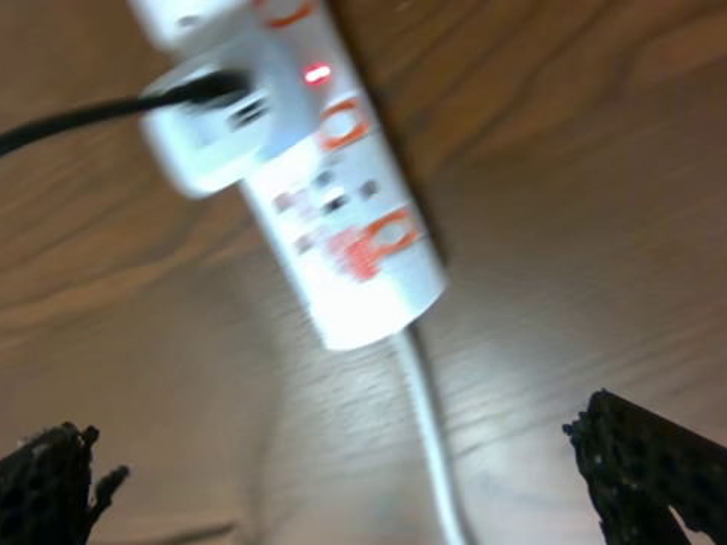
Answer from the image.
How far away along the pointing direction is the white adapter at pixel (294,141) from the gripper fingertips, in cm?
13 cm
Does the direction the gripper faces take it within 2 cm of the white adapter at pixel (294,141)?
no
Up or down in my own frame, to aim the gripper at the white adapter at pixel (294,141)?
up
